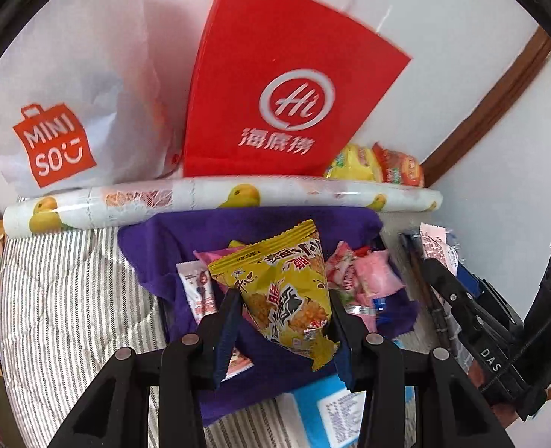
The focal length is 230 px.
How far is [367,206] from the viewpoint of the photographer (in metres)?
0.371

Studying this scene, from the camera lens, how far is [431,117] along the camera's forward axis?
44.8 centimetres

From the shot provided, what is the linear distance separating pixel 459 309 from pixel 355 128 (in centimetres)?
26.2

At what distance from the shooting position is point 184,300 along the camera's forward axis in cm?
20.6

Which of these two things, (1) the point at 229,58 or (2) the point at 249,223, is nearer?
(1) the point at 229,58

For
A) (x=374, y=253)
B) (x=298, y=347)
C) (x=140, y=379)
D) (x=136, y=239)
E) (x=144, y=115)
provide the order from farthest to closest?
1. (x=374, y=253)
2. (x=136, y=239)
3. (x=144, y=115)
4. (x=298, y=347)
5. (x=140, y=379)

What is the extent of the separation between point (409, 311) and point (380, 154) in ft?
1.188

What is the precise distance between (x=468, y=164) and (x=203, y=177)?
72.4 cm

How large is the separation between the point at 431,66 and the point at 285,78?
0.371 meters

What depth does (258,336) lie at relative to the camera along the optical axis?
0.753ft

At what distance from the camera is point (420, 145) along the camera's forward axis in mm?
545

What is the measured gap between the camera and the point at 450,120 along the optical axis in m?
0.460

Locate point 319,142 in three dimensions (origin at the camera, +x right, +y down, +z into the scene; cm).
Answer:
(5.9, -11.2, 29.8)

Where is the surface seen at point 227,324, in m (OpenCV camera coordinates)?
(-0.020, 0.041, 0.087)

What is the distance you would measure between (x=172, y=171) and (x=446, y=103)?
24.92 inches

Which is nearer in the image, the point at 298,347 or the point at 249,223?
the point at 298,347

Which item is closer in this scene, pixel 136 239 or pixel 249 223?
pixel 136 239

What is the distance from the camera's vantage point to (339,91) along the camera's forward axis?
0.745ft

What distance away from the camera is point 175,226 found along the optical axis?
0.790 ft

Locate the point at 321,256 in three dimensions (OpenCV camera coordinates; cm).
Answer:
(2.4, 1.7, 11.7)

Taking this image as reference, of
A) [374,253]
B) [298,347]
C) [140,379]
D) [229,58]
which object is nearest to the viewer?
[140,379]

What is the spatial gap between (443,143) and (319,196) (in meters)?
0.551

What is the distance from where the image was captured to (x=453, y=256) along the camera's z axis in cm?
15.9
